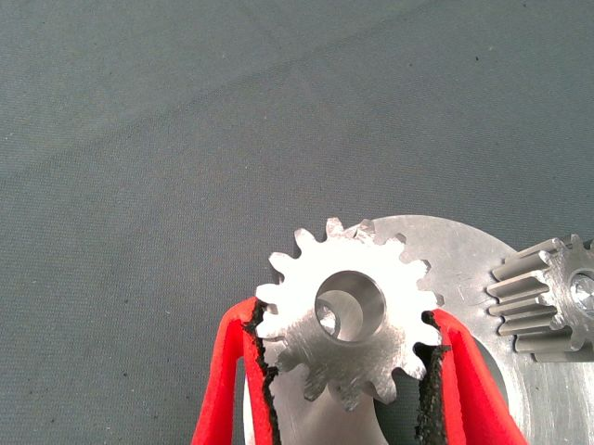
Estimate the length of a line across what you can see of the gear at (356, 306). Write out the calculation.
Physical size ≈ 3.6 cm
Opposite edges: (287, 371), (403, 263)
Apparent size = √((403 - 287)² + (371 - 263)²) = 158 px
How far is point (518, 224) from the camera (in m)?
0.158
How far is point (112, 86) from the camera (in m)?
0.152
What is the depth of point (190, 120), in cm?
15.2
